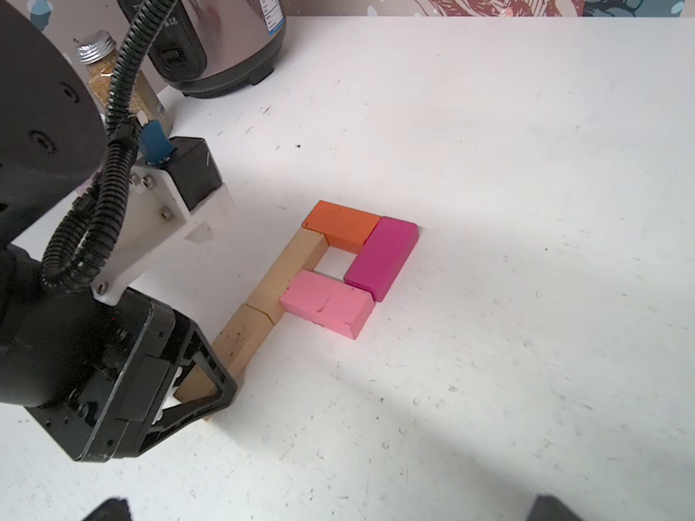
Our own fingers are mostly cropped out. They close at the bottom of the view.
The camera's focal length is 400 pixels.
[request] is it lined up with the light pink block seen at x=319, y=298 within 2 cm or not
Yes or no?
[reply] no
[request] whats the distance to the orange block seen at x=347, y=226 from the gripper fingers
A rough figure will do. Answer in a sentence.
[reply] The orange block seen at x=347, y=226 lies roughly 24 cm from the fingertips.
[request] What is the projected distance from the fingertips to the light pink block seen at x=319, y=298 along the approach direction? A rough figure will do. Answer in a sentence.
[reply] Looking down the gripper's axis, the fingertips are behind the light pink block seen at x=319, y=298 by 18 cm.
